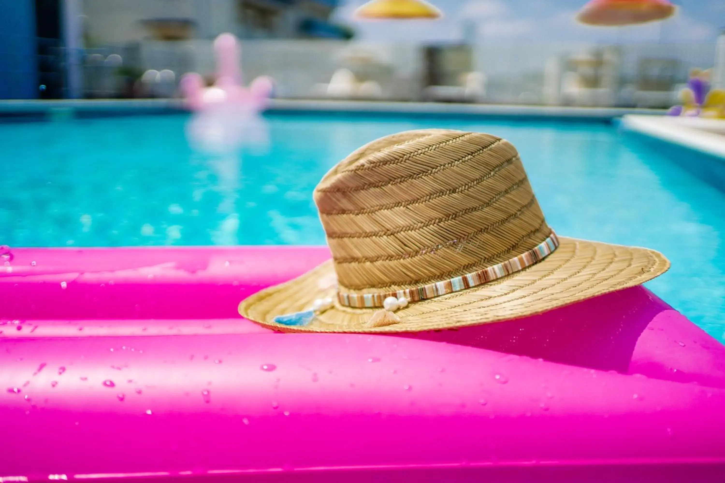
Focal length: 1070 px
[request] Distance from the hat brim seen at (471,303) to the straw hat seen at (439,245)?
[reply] About 63 millimetres.
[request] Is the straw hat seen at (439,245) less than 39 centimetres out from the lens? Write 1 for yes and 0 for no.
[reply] 0
